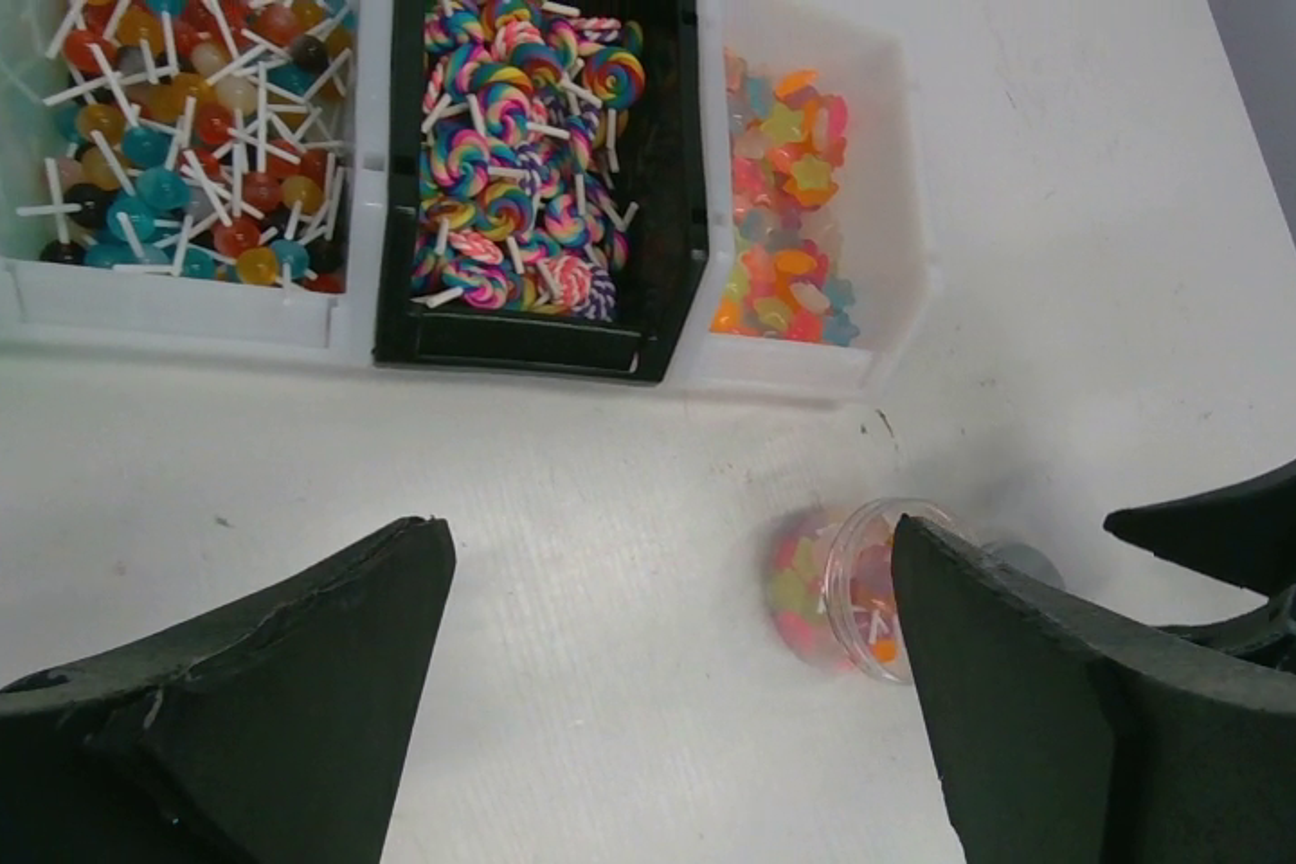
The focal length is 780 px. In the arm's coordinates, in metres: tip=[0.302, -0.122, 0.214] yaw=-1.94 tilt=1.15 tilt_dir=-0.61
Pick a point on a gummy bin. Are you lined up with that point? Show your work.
Gummy bin: at (789, 364)
Where the gripper would land, going straight down: (441, 573)
Offset right in the picture ≈ 0.142 m
Offset up in the picture ≈ 0.098 m
Picture right, in the arm's axes = (cos(yaw), sin(yaw)) = (cos(-1.94), sin(-1.94)) = (-0.361, -0.933)
Picture up, in the arm's axes = (-sin(yaw), cos(yaw)) = (0.933, -0.361)
Move = offset right × picture right + offset up × picture up = 0.142 × (-0.361, -0.933) + 0.098 × (0.933, -0.361) = (0.040, -0.168) m
Goal = tip + move = (0.302, -0.122) + (0.040, -0.168) = (0.342, -0.290) m
Distance to move = √(0.040² + (-0.168)²) = 0.173 m
Lined up (within 0.02 m)? 0.173 ≥ 0.02, so no
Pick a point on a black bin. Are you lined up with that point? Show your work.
Black bin: at (427, 337)
Where the gripper would land, going straight down: (441, 573)
Offset right in the picture ≈ -0.020 m
Offset up in the picture ≈ 0.088 m
Picture right, in the arm's axes = (cos(yaw), sin(yaw)) = (cos(-1.94), sin(-1.94)) = (-0.361, -0.933)
Picture up, in the arm's axes = (-sin(yaw), cos(yaw)) = (0.933, -0.361)
Move = offset right × picture right + offset up × picture up = -0.020 × (-0.361, -0.933) + 0.088 × (0.933, -0.361) = (0.089, -0.013) m
Goal = tip + move = (0.302, -0.122) + (0.089, -0.013) = (0.391, -0.135) m
Distance to move = √(0.089² + (-0.013)²) = 0.090 m
Lined up (within 0.02 m)? 0.090 ≥ 0.02, so no
